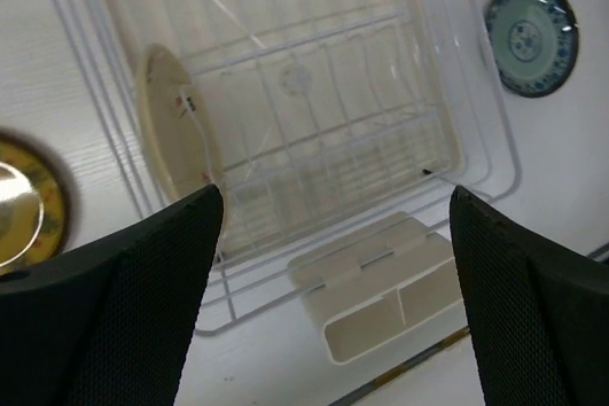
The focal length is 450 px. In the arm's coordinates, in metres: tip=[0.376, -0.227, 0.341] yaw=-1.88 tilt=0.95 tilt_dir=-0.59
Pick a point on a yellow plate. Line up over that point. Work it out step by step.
Yellow plate: pixel (14, 212)
Spot straight below the gripper: (231, 162)
Offset right in the picture ≈ -0.182 m
Offset up in the picture ≈ -0.045 m
Picture right, in the arm's axes = (cos(yaw), sin(yaw)) = (cos(-1.88), sin(-1.88)) = (-0.304, -0.953)
Picture up, in the arm's axes = (-sin(yaw), cos(yaw)) = (0.953, -0.304)
Move = offset right * picture right + offset up * picture up = -0.182 * (-0.304, -0.953) + (-0.045) * (0.953, -0.304) = (0.012, 0.187) m
Goal = tip + move = (0.376, -0.227) + (0.012, 0.187) = (0.388, -0.040) m
Distance to move = sqrt(0.012^2 + 0.187^2) = 0.187 m
Lined up to begin with (within 0.02 m)? 0.187 >= 0.02, so no
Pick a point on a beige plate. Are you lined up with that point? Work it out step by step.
Beige plate: pixel (173, 133)
Spot straight below the gripper: (231, 162)
Offset right in the picture ≈ -0.051 m
Offset up in the picture ≈ 0.024 m
Picture right, in the arm's axes = (cos(yaw), sin(yaw)) = (cos(-1.88), sin(-1.88)) = (-0.304, -0.953)
Picture up, in the arm's axes = (-sin(yaw), cos(yaw)) = (0.953, -0.304)
Move = offset right * picture right + offset up * picture up = -0.051 * (-0.304, -0.953) + 0.024 * (0.953, -0.304) = (0.038, 0.041) m
Goal = tip + move = (0.376, -0.227) + (0.038, 0.041) = (0.414, -0.186) m
Distance to move = sqrt(0.038^2 + 0.041^2) = 0.056 m
Lined up (within 0.02 m)? 0.056 >= 0.02, so no
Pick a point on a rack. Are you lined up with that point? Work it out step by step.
Rack: pixel (488, 149)
Spot straight below the gripper: (231, 162)
Offset right in the picture ≈ 0.312 m
Offset up in the picture ≈ 0.015 m
Picture right, in the arm's axes = (cos(yaw), sin(yaw)) = (cos(-1.88), sin(-1.88)) = (-0.304, -0.953)
Picture up, in the arm's axes = (-sin(yaw), cos(yaw)) = (0.953, -0.304)
Move = offset right * picture right + offset up * picture up = 0.312 * (-0.304, -0.953) + 0.015 * (0.953, -0.304) = (-0.081, -0.302) m
Goal = tip + move = (0.376, -0.227) + (-0.081, -0.302) = (0.295, -0.529) m
Distance to move = sqrt((-0.081)^2 + (-0.302)^2) = 0.313 m
Lined up (within 0.02 m)? 0.313 >= 0.02, so no
